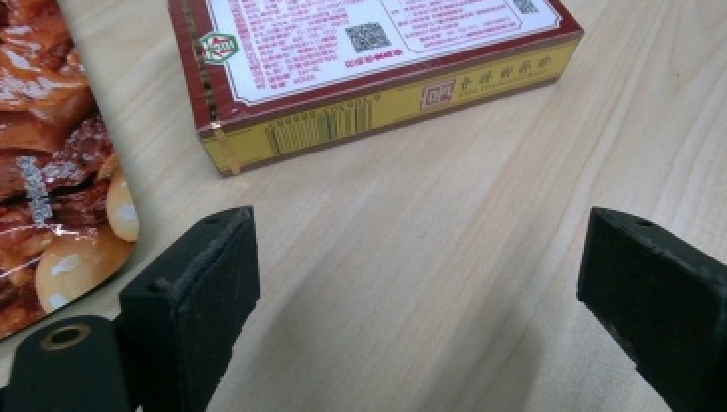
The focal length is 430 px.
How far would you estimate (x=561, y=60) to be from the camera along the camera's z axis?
0.142 meters

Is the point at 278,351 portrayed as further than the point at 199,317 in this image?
Yes

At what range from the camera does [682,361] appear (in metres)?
0.065

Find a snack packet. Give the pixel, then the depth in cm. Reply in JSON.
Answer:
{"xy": [30, 165], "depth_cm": 12.8}

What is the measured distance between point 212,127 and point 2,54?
0.295 ft

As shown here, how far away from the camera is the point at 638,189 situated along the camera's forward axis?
13.4 centimetres

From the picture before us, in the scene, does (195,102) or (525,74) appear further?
(525,74)

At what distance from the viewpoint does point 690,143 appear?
0.463 feet

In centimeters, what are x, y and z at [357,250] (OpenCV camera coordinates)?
(-0.2, 1.3, 12.7)

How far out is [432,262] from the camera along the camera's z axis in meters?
0.125

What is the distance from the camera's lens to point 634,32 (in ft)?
0.539

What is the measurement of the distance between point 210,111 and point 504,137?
0.092 metres

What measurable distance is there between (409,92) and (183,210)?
3.05 inches

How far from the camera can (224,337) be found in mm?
77

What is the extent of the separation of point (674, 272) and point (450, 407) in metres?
0.064

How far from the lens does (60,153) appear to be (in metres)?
0.131

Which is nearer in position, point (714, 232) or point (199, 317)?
point (199, 317)

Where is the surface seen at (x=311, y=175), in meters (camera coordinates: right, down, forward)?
(-0.016, -0.010, 0.138)
